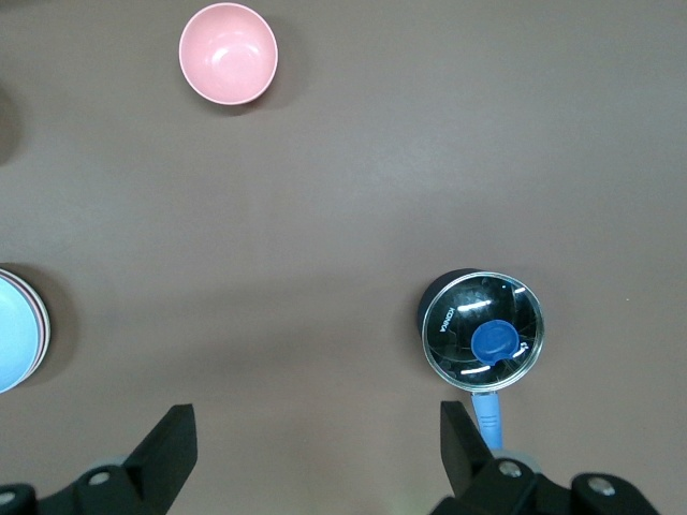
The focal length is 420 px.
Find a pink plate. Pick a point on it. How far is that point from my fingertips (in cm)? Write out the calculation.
Where the fingertips would meet: at (318, 410), depth ≈ 16.4 cm
Pink plate: at (228, 45), depth ≈ 60.7 cm
Forward = object depth - fingertip depth = 60.7 - 16.4 = 44.3 cm
Right of the fingertips ≈ -16.3 cm
Down from the fingertips ≈ -37.4 cm
Straight-line distance = √(forward² + right² + down²) = √(44.3² + (-16.3)² + (-37.4)²) = 60.2 cm
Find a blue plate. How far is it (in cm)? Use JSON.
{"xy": [19, 343], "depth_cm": 64.5}
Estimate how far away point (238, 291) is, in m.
0.655
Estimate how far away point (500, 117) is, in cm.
62.7
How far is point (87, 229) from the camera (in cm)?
64.6
